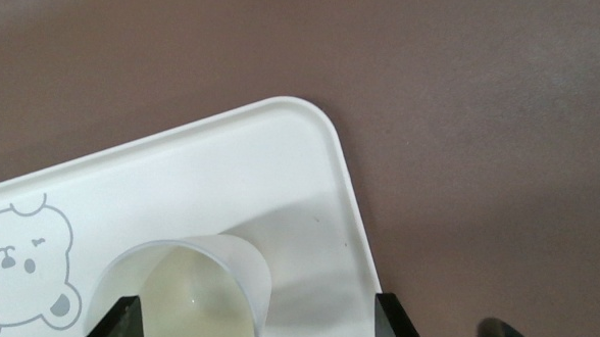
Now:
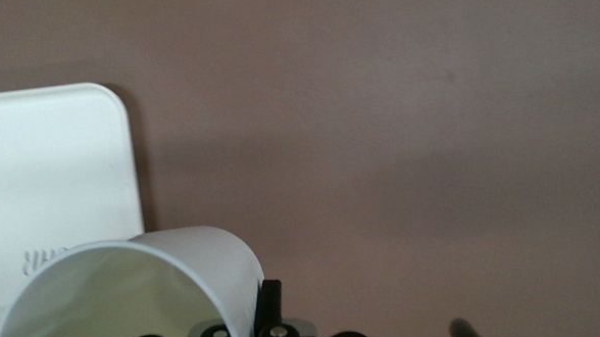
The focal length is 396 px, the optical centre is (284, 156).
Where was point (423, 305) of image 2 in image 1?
out of view
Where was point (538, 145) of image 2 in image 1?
out of view
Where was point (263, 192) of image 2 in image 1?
[570, 222]
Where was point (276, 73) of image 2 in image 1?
[552, 33]
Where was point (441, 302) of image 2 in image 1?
out of view
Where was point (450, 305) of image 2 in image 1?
out of view
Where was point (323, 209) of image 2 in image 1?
out of view
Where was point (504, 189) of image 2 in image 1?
out of view
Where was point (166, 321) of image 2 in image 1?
out of view
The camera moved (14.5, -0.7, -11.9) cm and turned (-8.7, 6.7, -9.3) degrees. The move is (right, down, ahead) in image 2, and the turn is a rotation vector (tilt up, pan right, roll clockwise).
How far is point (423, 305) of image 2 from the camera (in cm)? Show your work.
In image 1: out of view, so can't triangulate
Estimated depth ≈ 36.0 cm
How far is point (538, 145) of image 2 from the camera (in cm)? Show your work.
In image 1: out of view, so can't triangulate
Estimated depth ≈ 34.1 cm
